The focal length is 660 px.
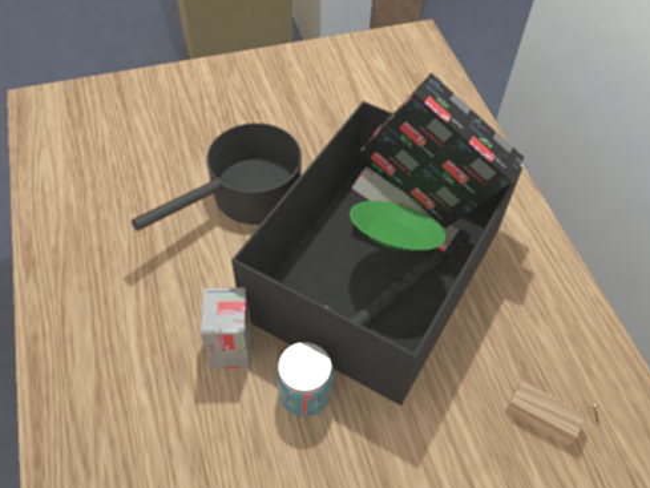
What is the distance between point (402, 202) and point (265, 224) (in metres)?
0.252

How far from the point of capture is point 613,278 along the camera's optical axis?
5.188 ft

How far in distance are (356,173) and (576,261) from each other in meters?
0.436

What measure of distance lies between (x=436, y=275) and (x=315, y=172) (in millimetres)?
279

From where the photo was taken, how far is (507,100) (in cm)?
189.1

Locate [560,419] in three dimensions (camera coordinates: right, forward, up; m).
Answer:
(0.346, 0.971, -0.258)

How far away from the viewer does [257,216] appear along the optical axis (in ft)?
3.925

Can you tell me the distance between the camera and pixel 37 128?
4.432 feet

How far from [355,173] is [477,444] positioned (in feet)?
1.838

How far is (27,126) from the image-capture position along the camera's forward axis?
1352mm

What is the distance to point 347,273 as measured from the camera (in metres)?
1.157

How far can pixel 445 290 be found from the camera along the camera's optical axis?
3.743 ft

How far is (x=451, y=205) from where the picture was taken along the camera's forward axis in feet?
3.538

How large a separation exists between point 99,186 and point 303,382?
0.599 meters

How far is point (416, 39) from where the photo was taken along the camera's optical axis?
5.072 ft

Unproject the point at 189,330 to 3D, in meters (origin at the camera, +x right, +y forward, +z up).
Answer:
(-0.223, 1.089, -0.142)

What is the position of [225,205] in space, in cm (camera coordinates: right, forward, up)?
(-18.0, 120.1, 7.0)

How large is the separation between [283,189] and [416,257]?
26.5cm
